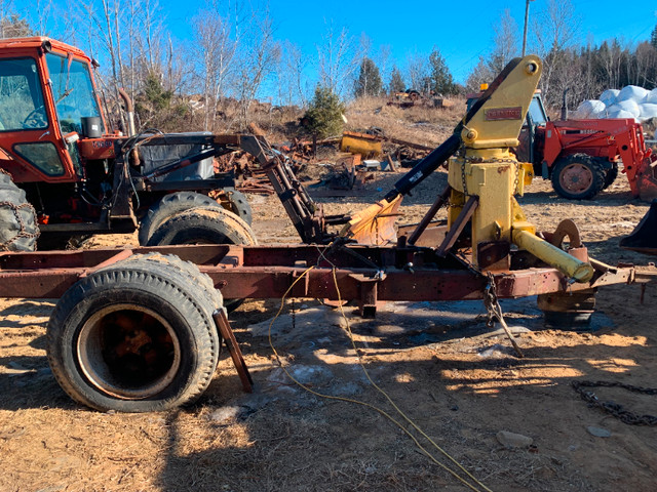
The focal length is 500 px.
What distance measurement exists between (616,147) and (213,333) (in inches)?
448

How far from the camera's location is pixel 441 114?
29531 millimetres

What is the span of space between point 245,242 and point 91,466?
2920 mm

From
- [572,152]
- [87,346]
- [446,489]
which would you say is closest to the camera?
[446,489]

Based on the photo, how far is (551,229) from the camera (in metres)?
8.74

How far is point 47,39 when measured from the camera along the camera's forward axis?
6.09 metres

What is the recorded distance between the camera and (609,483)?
251 centimetres

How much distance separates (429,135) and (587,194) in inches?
549

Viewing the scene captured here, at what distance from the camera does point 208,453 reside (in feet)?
9.24

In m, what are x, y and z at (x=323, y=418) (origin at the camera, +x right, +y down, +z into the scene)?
(-0.03, 1.09, 3.18)

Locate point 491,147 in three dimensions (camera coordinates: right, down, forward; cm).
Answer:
(122, -74, 378)

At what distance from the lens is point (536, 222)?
9367mm

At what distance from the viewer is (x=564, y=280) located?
12.6 ft

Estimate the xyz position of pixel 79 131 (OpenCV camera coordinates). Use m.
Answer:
(-3.32, -1.53, 6.71)

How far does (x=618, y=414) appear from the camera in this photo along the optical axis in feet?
10.3

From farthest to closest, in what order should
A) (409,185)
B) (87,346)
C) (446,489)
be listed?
(409,185)
(87,346)
(446,489)

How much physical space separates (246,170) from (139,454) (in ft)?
45.2

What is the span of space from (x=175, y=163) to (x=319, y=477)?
4548mm

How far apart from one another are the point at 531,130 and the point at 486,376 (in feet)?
32.7

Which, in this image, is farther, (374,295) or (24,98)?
(24,98)

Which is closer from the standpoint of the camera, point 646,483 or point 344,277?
point 646,483

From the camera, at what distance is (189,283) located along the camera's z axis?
3.29 meters

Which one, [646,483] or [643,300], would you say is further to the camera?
[643,300]
